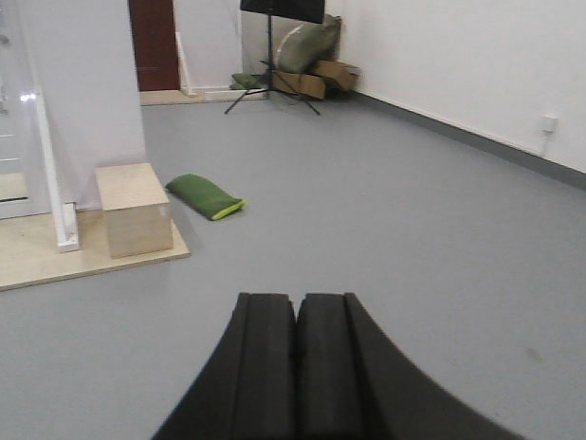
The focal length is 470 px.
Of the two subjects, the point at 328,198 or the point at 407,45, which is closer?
the point at 328,198

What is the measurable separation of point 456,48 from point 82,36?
2.521 meters

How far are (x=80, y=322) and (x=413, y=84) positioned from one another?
10.305 feet

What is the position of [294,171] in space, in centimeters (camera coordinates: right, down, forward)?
(1.0, -29.6, 281.1)

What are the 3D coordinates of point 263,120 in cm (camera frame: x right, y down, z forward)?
(-24.3, -81.6, 382.8)

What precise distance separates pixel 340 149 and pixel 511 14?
1320mm

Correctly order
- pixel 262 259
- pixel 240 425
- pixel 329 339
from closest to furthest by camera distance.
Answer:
pixel 240 425 < pixel 329 339 < pixel 262 259

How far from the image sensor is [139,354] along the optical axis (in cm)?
140.2

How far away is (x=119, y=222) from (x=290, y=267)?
0.668 metres

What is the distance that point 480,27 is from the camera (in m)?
3.087

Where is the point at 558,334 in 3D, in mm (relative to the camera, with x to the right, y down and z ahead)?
(857, 369, 1544)

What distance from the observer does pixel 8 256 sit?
1817 millimetres

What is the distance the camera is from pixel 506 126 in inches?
120.07

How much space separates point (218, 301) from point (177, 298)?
143 mm

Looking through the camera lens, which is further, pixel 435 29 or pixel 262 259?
pixel 435 29

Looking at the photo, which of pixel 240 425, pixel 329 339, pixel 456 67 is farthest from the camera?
pixel 456 67

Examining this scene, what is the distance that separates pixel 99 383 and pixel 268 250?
847mm

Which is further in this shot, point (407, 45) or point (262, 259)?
point (407, 45)

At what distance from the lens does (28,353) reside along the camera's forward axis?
1389 mm

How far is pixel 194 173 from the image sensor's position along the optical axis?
8.978 ft

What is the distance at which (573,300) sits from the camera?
1715 mm

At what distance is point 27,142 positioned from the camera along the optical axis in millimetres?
1767

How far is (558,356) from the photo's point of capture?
145.4cm
